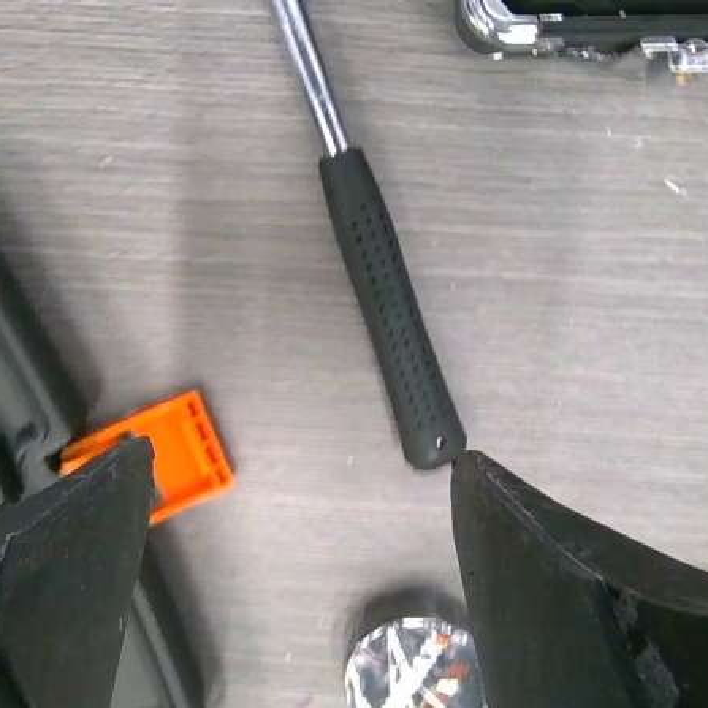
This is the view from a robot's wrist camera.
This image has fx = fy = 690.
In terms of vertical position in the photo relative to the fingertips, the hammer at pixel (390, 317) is further up.
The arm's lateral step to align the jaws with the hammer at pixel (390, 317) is 1.1 inches to the right.
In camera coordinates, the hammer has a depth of 8.5 inches.
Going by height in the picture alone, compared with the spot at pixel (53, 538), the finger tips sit higher.
